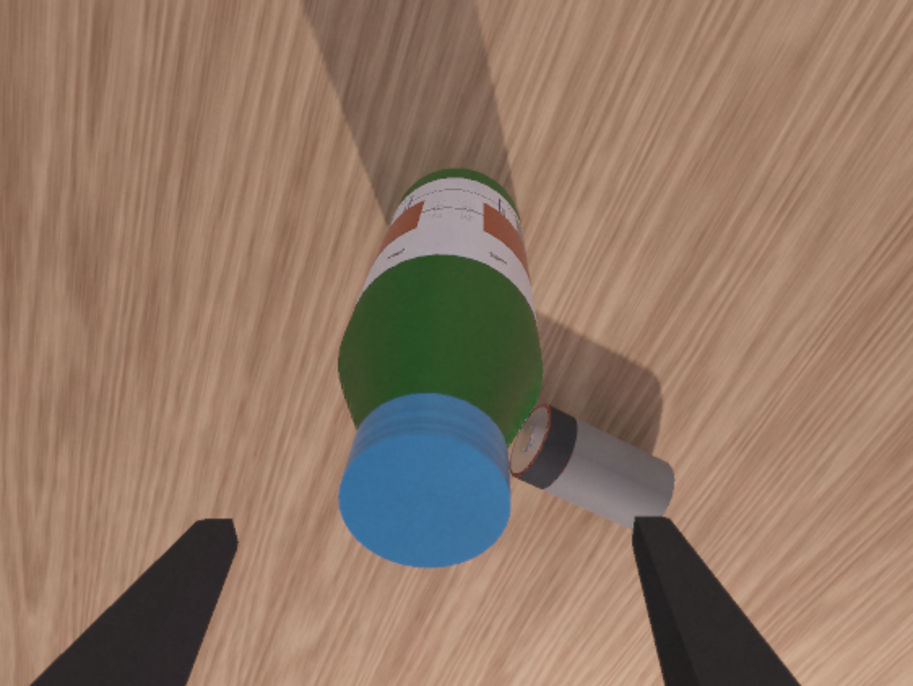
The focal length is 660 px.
<question>how much further does the gripper need to advance to be level with pixel (31,416)
A: 0.301 m B: 0.074 m C: 0.608 m D: 0.149 m</question>
<answer>D</answer>
<question>how much further does the gripper need to advance to be level with the battery
A: 0.219 m B: 0.117 m</question>
<answer>B</answer>
<question>how much further does the gripper need to advance to be level with the bottle
A: 0.029 m B: 0.015 m</question>
<answer>B</answer>
<question>how much further does the gripper need to advance to be level with pixel (645,431)
A: 0.148 m B: 0.091 m C: 0.056 m</question>
<answer>A</answer>
<question>how much further does the gripper need to advance to be level with pixel (38,633)
A: 0.152 m B: 0.076 m</question>
<answer>A</answer>
